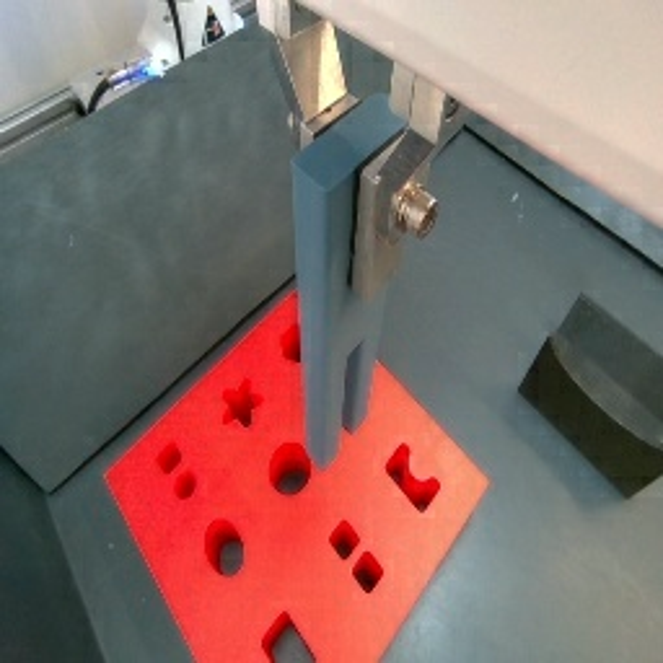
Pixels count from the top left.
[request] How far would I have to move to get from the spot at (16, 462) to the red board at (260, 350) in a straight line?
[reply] 9.2 inches
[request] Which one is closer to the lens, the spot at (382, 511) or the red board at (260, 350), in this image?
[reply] The spot at (382, 511), I think.
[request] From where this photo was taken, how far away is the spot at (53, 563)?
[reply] About 13.4 inches from the camera.
